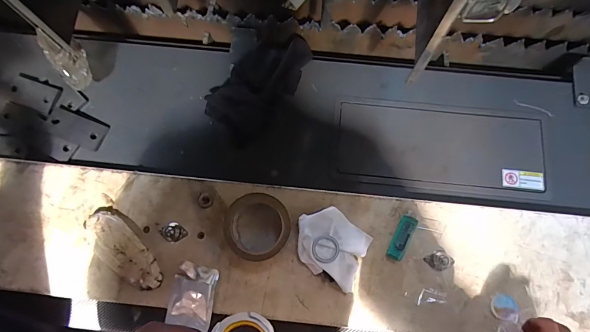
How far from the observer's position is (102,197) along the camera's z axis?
58.5cm

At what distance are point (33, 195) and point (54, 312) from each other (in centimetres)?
19.5

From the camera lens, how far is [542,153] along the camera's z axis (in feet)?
2.075

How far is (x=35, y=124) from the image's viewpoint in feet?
2.088

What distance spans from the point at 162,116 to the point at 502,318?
0.654m

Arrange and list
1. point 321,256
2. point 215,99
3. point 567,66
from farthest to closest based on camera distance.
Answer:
point 567,66, point 215,99, point 321,256

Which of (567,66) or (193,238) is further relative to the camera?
(567,66)

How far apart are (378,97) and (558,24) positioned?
1.396ft

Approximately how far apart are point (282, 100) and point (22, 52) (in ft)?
1.681

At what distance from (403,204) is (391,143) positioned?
0.394 ft

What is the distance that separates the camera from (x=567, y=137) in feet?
2.099

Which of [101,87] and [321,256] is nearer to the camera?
[321,256]

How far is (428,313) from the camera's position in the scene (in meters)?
0.538

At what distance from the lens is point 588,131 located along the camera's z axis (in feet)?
2.125

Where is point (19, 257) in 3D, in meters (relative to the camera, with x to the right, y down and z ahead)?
(-0.448, 0.148, 0.570)

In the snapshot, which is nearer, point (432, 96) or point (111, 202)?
point (111, 202)

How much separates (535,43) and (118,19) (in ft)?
2.809

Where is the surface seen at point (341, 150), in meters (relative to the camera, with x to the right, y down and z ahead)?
(0.085, -0.027, 0.637)

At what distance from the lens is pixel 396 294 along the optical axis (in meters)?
0.548

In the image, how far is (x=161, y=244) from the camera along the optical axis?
568 millimetres

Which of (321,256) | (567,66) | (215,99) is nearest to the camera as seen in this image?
(321,256)

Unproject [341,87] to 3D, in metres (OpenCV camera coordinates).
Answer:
(0.090, -0.151, 0.671)

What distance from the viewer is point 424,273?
1.812 ft
